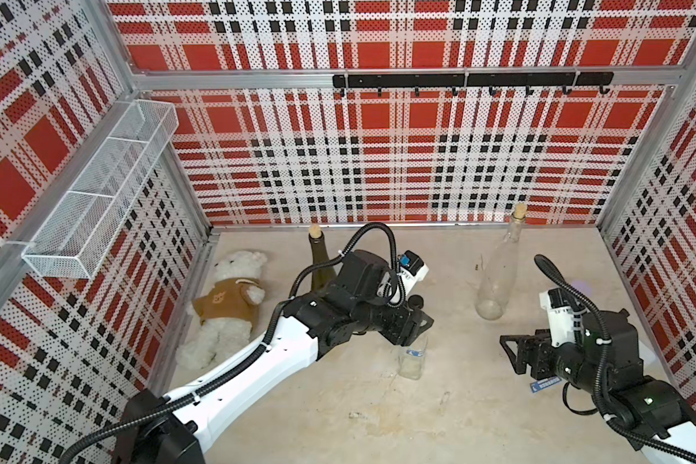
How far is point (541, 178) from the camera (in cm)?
117.3
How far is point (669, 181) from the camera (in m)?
0.999
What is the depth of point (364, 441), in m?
0.861
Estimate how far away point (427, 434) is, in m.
0.863
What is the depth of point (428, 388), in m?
0.927
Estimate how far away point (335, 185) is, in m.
1.184
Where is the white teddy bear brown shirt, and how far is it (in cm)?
(226, 314), 97.2 cm
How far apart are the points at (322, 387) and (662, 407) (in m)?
0.633
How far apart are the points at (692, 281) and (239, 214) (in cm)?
117.2
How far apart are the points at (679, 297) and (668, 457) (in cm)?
60.8
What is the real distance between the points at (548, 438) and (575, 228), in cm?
65.6
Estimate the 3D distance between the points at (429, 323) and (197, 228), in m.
0.824
